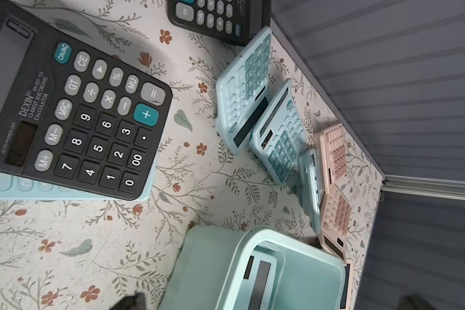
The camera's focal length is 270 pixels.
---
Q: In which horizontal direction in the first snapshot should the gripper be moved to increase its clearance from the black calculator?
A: right
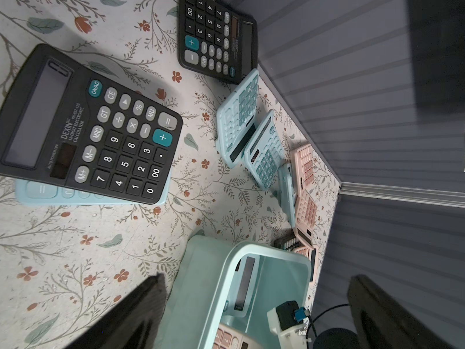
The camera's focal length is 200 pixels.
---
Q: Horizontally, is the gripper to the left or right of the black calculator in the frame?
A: right
